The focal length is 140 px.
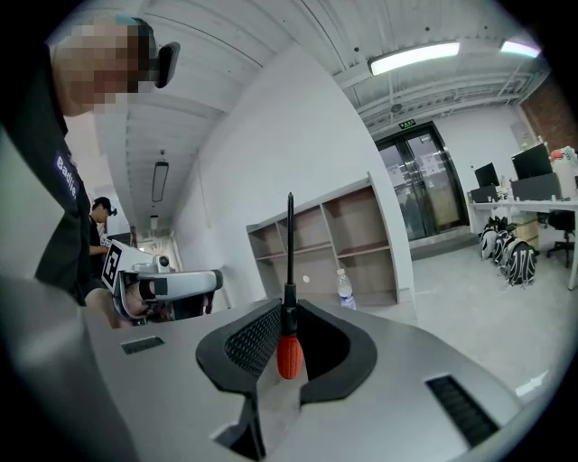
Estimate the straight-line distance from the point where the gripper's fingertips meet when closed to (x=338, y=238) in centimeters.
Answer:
64.7

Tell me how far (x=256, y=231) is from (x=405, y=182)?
3.268 metres

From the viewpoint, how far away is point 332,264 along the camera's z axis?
30.57 inches

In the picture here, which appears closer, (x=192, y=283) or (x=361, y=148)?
(x=192, y=283)

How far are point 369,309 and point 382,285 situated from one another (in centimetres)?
17.1

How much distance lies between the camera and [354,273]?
699 mm

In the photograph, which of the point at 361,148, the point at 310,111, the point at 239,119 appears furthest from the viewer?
the point at 239,119

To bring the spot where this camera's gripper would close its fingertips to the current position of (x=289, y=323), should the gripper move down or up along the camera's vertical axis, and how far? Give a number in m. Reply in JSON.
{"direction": "down", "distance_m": 0.022}

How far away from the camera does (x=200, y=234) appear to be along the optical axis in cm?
187.2

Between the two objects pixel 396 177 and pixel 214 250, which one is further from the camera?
pixel 396 177

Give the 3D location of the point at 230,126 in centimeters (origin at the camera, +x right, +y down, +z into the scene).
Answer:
(-61.6, -113.1, 116.2)

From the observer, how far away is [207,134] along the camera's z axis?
149.2cm

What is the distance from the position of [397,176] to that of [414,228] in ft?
3.997

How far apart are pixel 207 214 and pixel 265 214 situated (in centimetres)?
109.5

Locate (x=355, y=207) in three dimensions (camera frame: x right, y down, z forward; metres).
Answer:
(0.343, -0.135, 0.653)

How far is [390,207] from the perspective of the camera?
1.820 ft

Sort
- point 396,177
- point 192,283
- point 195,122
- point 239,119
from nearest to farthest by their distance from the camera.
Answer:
1. point 192,283
2. point 239,119
3. point 195,122
4. point 396,177

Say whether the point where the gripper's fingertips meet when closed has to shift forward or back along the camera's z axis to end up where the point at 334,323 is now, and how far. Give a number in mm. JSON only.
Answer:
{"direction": "back", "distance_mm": 40}

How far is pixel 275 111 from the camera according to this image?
2.744ft

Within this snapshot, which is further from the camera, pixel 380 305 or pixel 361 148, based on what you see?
pixel 361 148

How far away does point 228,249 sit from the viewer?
55.49 inches

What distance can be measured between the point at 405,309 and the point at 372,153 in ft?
2.397

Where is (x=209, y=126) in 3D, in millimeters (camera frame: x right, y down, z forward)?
(-1048, -1418, 1383)

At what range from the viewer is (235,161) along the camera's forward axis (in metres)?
1.161

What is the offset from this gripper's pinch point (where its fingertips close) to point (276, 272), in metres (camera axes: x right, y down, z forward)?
(-0.089, 0.265, 0.947)

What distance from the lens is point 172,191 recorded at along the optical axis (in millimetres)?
2266

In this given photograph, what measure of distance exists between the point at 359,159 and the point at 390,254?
0.504m
